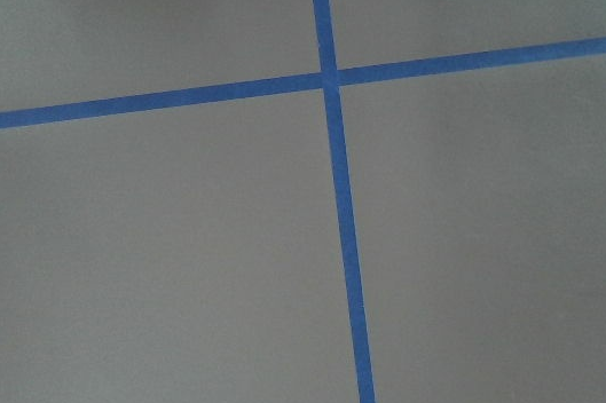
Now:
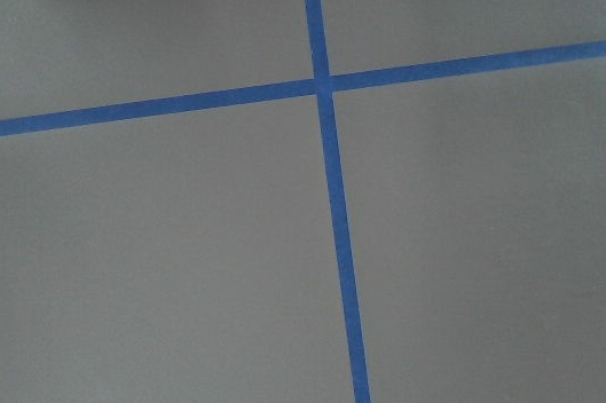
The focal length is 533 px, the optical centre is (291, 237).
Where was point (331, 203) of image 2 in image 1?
[337, 198]
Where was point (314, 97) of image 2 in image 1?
[321, 91]
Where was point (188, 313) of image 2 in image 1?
[191, 308]
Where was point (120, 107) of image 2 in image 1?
[125, 99]
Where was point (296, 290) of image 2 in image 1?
[300, 286]
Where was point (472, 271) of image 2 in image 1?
[479, 269]
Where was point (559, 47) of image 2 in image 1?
[569, 42]
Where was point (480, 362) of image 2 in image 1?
[486, 360]
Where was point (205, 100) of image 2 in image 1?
[210, 93]
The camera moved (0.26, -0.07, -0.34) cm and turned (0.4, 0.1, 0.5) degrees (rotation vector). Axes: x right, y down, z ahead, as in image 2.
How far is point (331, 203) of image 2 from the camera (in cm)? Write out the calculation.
Same point in image 1: (337, 198)
Lens distortion: small
With the camera's turn undone = (337, 198) rotated by (-0.4, -0.1, -0.5) degrees = (336, 201)
Shift in x = 336 - 331 = 5 px, too small to triangulate
Depth: about 33.3 cm
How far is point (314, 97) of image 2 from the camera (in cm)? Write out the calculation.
Same point in image 1: (321, 91)
Lens distortion: small
With the camera's turn undone = (321, 91) rotated by (-0.4, -0.1, -0.5) degrees = (319, 95)
Shift in x = 319 - 314 = 5 px, too small to triangulate
Depth: about 33.0 cm
